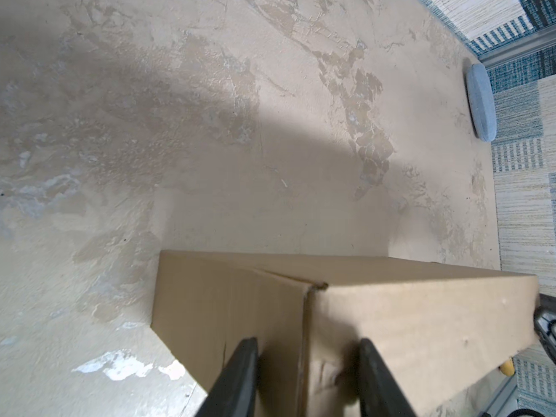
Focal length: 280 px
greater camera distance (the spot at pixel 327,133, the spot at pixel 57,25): the spot at pixel 327,133
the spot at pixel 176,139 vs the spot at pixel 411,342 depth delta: 0.109 m
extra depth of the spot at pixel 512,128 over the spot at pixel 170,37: 0.433 m
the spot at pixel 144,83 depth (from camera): 0.212 m
